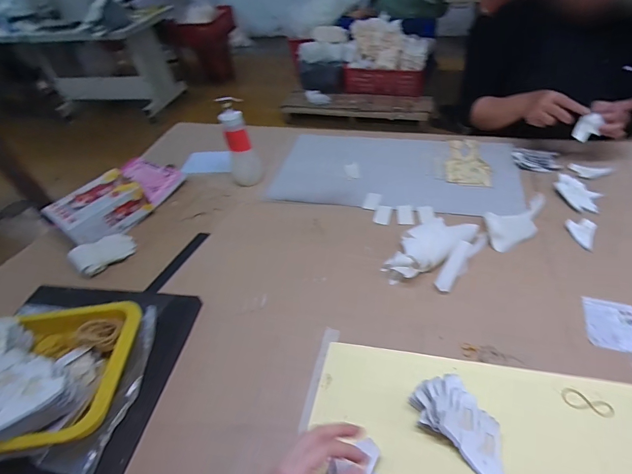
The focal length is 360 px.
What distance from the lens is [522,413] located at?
0.43 meters

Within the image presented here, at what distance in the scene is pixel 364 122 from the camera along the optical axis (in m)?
2.31

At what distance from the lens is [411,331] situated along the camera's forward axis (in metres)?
0.54

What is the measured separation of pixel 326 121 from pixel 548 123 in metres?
1.75

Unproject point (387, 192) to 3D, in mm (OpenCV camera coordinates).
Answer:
(163, -99, 775)

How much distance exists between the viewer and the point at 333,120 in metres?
2.35

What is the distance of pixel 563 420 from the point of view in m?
0.42

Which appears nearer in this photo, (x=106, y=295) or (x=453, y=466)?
(x=453, y=466)

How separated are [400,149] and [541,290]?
18.02 inches

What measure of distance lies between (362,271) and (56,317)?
48.4 centimetres

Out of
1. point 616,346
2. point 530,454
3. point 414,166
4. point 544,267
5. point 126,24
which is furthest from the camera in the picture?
point 126,24

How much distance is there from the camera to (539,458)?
0.40 metres

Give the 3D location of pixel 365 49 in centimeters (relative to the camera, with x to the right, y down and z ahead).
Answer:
(32.7, -120.1, 225.3)

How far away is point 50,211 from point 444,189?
77.9 cm

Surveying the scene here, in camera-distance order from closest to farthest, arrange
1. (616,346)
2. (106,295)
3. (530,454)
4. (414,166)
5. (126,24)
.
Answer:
(530,454), (616,346), (106,295), (414,166), (126,24)

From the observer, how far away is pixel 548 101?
70.3 centimetres

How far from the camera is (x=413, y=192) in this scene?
0.76m

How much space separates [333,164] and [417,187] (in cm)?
21.0

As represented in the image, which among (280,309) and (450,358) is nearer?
(450,358)

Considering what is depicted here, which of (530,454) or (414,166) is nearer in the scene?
(530,454)

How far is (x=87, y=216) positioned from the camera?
71.2 cm

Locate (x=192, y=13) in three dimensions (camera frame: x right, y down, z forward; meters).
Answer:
(-0.804, -1.490, 2.475)

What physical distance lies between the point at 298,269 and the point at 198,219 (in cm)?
27.1
